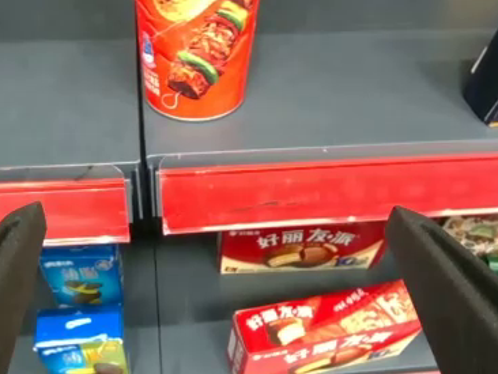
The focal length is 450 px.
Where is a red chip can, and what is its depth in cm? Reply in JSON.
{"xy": [196, 21], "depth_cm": 24.5}
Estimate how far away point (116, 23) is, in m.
0.372
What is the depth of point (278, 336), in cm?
54.1
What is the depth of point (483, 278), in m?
0.094
